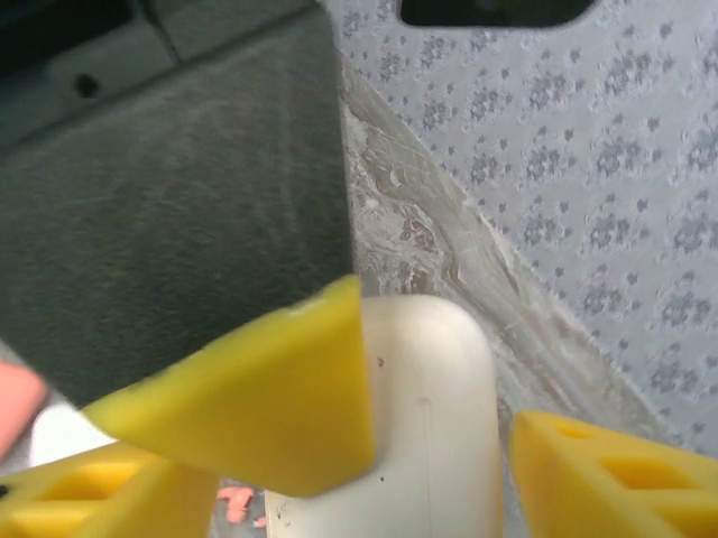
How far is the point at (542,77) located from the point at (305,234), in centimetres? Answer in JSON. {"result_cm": 56.7}
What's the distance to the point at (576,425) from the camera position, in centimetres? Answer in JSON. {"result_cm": 8.3}
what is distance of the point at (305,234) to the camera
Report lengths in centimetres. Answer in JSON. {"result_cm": 5.5}
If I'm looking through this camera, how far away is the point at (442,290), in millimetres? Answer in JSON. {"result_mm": 487}
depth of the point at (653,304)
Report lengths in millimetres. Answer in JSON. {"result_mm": 493}
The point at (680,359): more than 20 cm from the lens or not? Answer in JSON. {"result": true}
